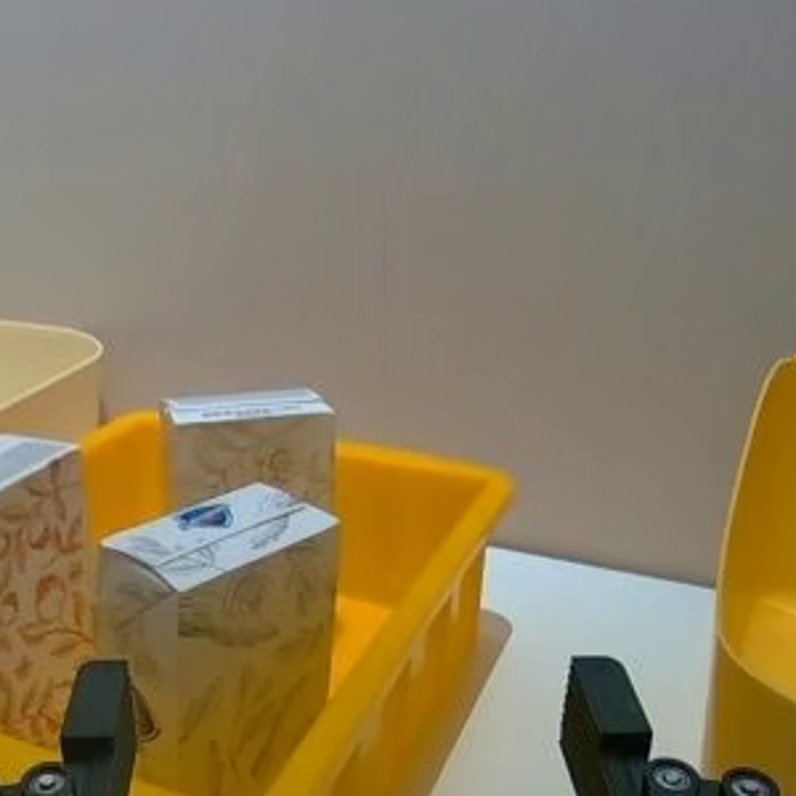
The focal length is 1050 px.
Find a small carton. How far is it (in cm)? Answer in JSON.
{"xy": [216, 598], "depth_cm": 27.0}
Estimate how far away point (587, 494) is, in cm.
50.1
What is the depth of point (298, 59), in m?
0.48
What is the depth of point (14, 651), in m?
0.33
